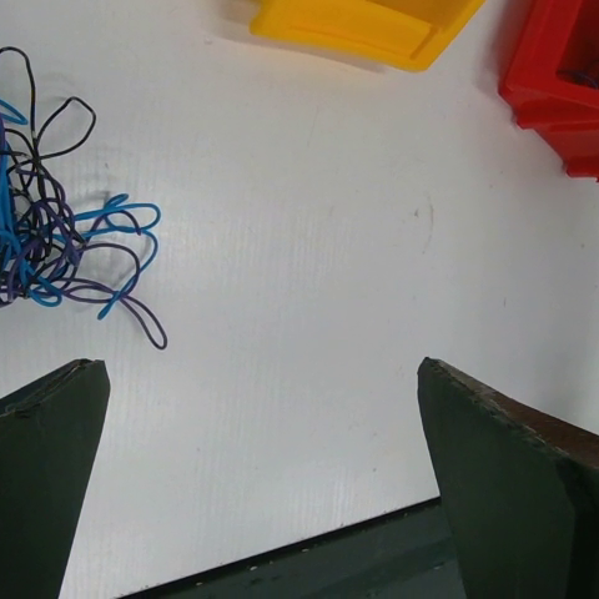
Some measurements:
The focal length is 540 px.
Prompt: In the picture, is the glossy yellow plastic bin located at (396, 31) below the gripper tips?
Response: No.

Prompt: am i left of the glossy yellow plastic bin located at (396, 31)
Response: yes

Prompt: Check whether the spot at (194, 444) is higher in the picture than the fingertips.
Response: No.

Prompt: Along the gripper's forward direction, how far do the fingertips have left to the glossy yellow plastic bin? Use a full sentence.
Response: The along-axis distance from the fingertips to the glossy yellow plastic bin works out to 21.1cm.

